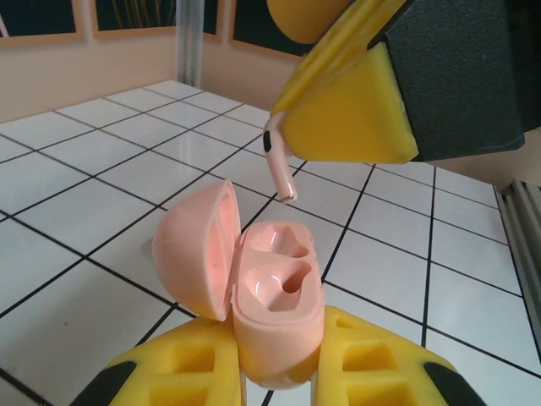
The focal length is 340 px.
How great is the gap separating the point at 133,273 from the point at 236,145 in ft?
0.986

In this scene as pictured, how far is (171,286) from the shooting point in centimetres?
6.8

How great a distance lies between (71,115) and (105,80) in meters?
0.114

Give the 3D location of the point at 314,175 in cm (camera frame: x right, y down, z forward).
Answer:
(6.9, -4.4, 50.2)

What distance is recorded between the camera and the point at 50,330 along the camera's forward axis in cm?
24.3

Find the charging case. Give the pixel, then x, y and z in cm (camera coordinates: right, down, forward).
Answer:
[275, 292], at (0.2, 2.1, 8.1)

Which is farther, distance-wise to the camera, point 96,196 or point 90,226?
point 96,196

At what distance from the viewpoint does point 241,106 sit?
0.695 m

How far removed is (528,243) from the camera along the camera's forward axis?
1.514ft

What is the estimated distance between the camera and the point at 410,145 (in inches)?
3.62

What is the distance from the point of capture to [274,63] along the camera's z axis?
715mm

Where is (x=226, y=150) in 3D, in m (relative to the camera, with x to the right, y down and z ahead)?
(-0.065, -0.084, 0.522)

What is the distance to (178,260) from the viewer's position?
66mm

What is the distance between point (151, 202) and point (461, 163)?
58.1 cm

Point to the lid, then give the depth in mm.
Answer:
(199,249), 65 mm

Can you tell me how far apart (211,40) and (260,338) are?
80.4 centimetres

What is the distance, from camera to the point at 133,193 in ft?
1.293

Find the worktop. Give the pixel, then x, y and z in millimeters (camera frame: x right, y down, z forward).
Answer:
(76, 161), at (-249, -57, 429)

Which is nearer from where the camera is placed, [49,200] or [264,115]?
[49,200]

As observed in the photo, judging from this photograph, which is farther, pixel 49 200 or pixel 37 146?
pixel 37 146
